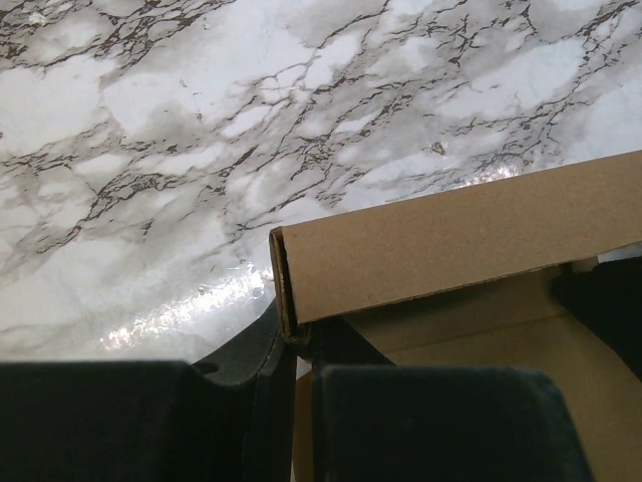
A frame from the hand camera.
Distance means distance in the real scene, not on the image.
How far from the point at [599, 327] is the point at [32, 233]? Tell me briefly.
Best guess: 9.2 in.

What's the depth of the point at [529, 70] in this frame? Tell me briefly.
7.1 in, roughly.

How far does the point at [534, 31] lie from the point of view of this shot? Tell me briefly.
7.1 in.

camera to the point at [403, 29] distance pls
Tell me briefly.
7.1 in from the camera.

Depth to the point at [599, 327], please. Tell me briefly.
Roughly 5.8 in from the viewpoint.

What's the distance from my viewpoint to the point at [32, 233]? Tell me briefly.
Somewhere near 6.7 in.

